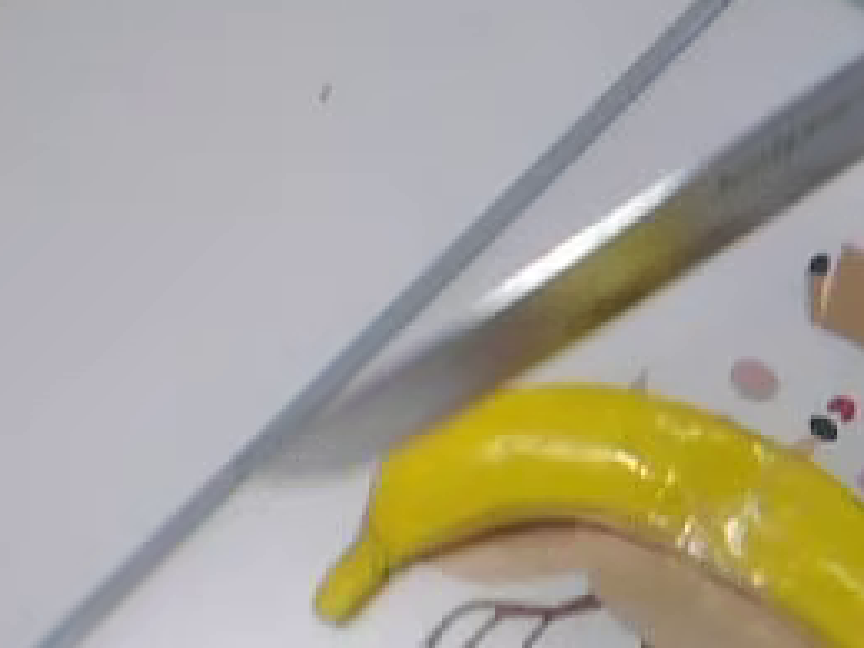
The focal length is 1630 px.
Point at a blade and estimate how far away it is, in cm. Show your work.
Location: (702, 211)
Opposite edges: (680, 174), (725, 244)
Size in the image = sqrt((725 - 680)^2 + (244 - 174)^2) = 83 px
Real size: about 2.2 cm
Depth = focal length * real size / size in the image = 1630 * 2.2 / 83 = 43.2 cm
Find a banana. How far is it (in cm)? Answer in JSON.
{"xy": [636, 463], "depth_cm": 39.0}
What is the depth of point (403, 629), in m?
0.425
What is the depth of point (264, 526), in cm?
43.9
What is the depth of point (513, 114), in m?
0.454
